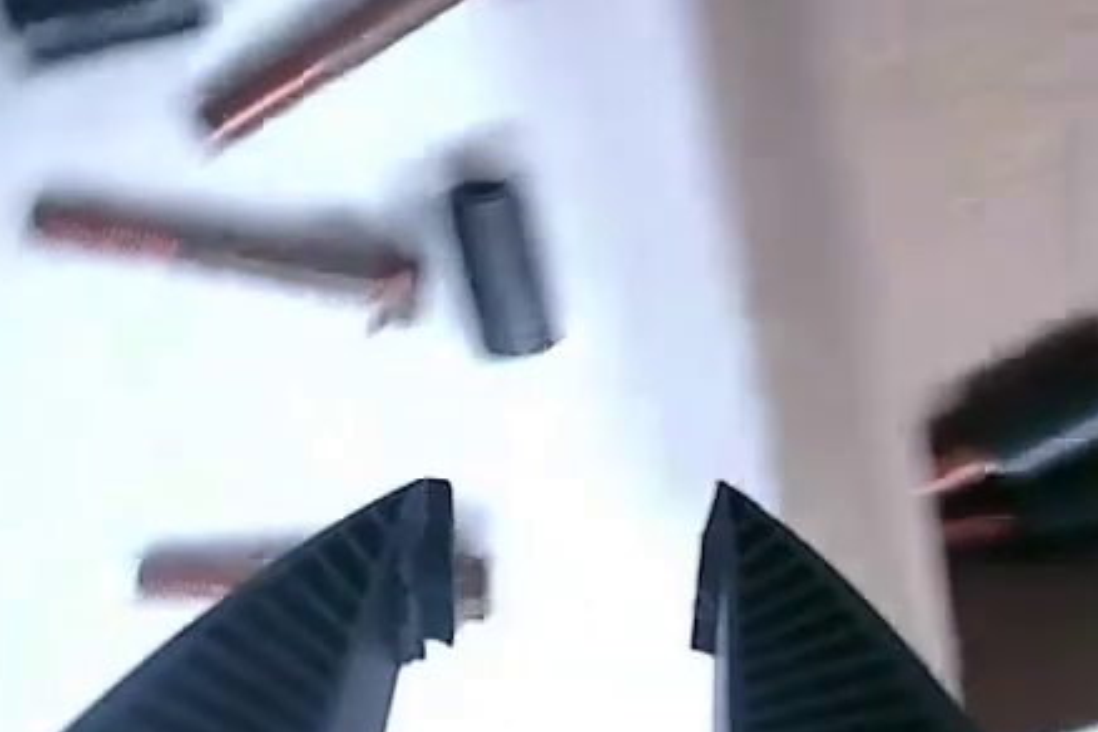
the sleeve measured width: 0.014 m
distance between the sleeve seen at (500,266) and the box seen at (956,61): 0.104 m
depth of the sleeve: 0.215 m
